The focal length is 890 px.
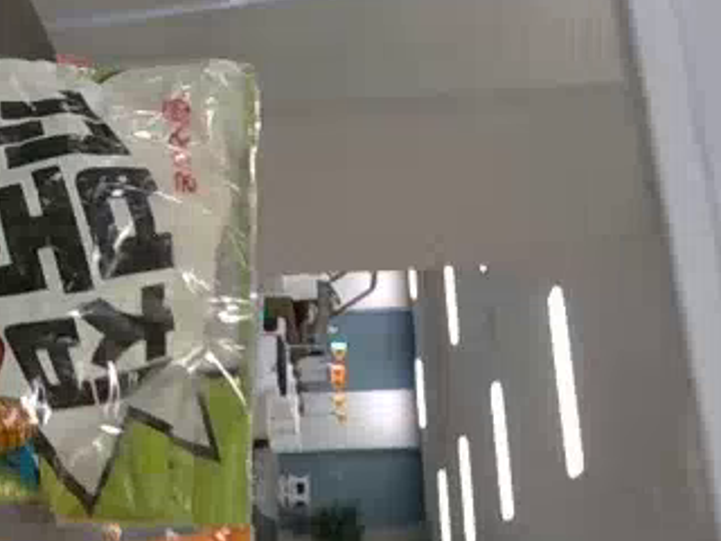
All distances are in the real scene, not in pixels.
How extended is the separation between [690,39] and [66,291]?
0.752 ft

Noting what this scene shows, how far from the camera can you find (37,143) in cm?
26.9

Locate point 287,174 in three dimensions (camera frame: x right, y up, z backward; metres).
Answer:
(-0.153, 0.195, -1.839)

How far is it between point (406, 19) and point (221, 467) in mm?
1500

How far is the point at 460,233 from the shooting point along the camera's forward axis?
2.10 meters

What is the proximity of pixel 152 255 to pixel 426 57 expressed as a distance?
4.702 feet

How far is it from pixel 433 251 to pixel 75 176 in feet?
6.34

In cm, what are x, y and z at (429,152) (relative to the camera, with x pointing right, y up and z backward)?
(12.9, 22.9, -179.4)

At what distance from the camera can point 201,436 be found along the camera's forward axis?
9.58 inches

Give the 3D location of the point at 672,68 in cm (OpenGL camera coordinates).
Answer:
(10.5, 6.8, -32.5)

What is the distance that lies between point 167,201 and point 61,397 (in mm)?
76

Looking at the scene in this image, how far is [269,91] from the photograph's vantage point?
64.40 inches

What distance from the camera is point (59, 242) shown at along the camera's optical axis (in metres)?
0.26

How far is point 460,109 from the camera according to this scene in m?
1.68

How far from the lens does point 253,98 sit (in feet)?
1.06

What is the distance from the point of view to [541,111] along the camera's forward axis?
169.4 cm

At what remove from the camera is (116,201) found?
0.27 m
